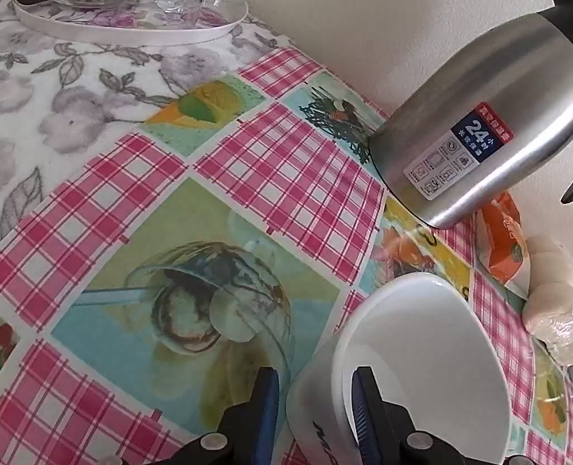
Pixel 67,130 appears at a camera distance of 17cm.
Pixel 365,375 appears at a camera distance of 10cm.
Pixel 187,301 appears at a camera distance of 16cm.
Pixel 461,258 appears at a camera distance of 30cm.
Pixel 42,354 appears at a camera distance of 11cm.
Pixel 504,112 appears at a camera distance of 21cm.
